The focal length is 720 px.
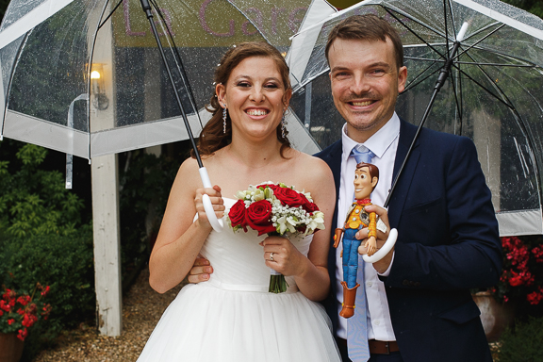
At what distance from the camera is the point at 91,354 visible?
6386mm

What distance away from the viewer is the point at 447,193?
2140 mm

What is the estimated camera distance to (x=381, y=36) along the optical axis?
2130 mm

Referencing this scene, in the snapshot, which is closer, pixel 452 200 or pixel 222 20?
pixel 452 200

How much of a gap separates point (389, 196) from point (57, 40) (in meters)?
1.45

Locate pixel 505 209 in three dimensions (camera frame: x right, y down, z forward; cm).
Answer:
(98, 12, 296)

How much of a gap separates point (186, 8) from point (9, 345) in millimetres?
3803

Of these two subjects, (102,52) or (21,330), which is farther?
(21,330)

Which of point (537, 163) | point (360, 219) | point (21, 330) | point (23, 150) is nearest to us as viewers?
point (360, 219)

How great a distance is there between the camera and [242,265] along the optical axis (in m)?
2.34

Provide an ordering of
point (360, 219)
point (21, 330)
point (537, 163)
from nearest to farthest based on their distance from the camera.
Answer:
1. point (360, 219)
2. point (537, 163)
3. point (21, 330)

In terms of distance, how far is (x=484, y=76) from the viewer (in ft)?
9.04

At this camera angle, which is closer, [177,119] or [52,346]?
[177,119]

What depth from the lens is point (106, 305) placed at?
6832 mm

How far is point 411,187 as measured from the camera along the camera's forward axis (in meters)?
2.15

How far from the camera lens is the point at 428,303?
6.92ft

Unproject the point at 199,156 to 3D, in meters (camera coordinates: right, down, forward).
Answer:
(-0.23, -0.08, 2.33)

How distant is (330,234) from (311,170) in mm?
220

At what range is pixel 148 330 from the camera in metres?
7.13

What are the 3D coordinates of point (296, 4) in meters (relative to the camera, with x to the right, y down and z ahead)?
(0.10, -0.69, 2.85)

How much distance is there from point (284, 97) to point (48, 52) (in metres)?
1.00

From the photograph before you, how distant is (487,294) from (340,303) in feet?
14.1

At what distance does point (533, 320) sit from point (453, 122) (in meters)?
3.56
